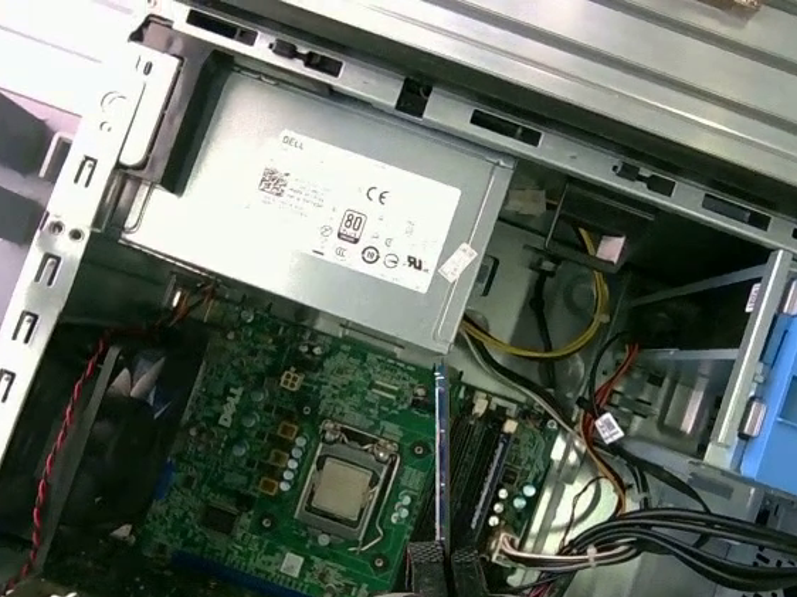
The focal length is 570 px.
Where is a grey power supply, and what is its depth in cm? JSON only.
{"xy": [193, 187], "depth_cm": 21.6}
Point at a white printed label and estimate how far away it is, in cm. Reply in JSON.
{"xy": [359, 213], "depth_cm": 21.6}
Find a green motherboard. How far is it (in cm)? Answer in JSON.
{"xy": [246, 470], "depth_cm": 35.2}
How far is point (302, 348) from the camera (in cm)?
34.5
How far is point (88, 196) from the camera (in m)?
0.20
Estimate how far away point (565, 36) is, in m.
0.20
